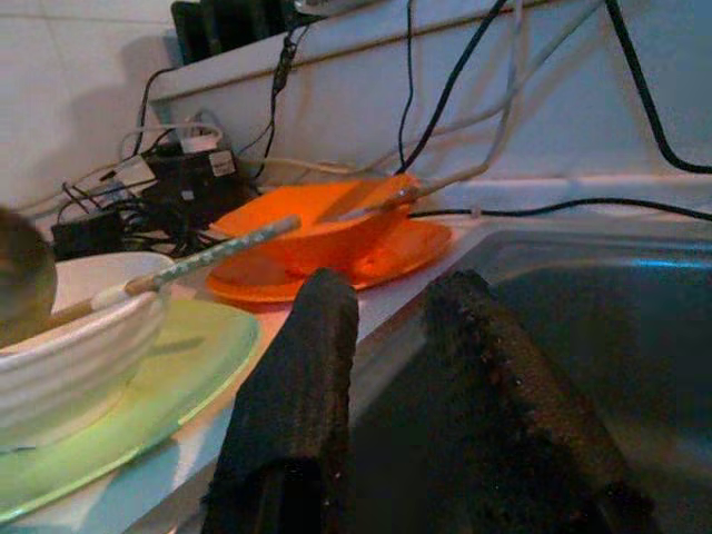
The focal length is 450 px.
i need the depth for the spot at pixel (x=603, y=319)
Answer in centimetres. Just the number.
Answer:
34.8
i need the depth for the spot at pixel (x=141, y=91)
Answer in centimetres. Just the number.
Answer:
75.7
i need the depth for the spot at pixel (x=43, y=345)
Answer in centimetres. Just the number.
Answer:
18.3
i need the depth for the spot at pixel (x=353, y=257)
Answer in centimetres. Just the number.
Answer:
37.6
i need the depth for the spot at pixel (x=452, y=172)
Answer in centimetres. Just the number.
Answer:
49.7
i need the depth for the spot at pixel (x=615, y=121)
Answer in centimetres. Just the number.
Answer:
39.2
What's the spatial distance between the spot at pixel (x=603, y=319) and the spot at pixel (x=141, y=91) in centimetres? Just the number.
Answer:
76.2
Find the depth of the spot at pixel (x=522, y=59). Answer in centimetres. Just the number.
Answer:
41.0
